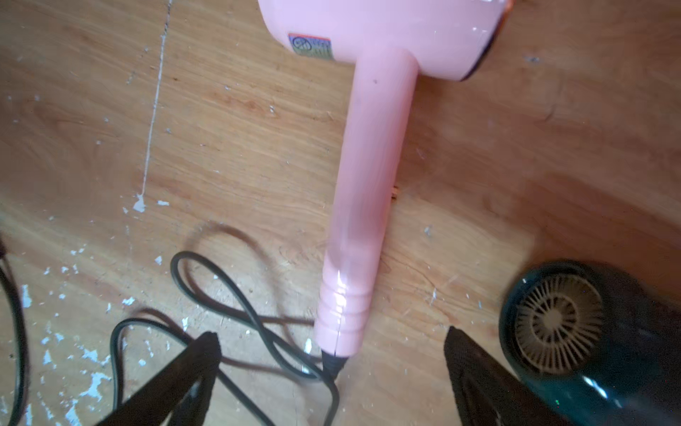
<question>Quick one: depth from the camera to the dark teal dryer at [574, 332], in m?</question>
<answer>Roughly 0.114 m from the viewpoint.</answer>
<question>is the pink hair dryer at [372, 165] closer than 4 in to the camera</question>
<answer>No.</answer>
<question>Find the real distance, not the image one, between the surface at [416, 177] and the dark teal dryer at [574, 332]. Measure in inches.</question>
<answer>Best guess: 4.2 in.</answer>
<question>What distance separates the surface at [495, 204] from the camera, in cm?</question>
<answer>The camera is 15.8 cm from the surface at [495, 204].</answer>
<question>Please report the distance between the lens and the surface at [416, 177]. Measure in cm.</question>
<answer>Approximately 16.3 cm.</answer>
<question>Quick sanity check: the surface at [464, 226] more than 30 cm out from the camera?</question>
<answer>No.</answer>
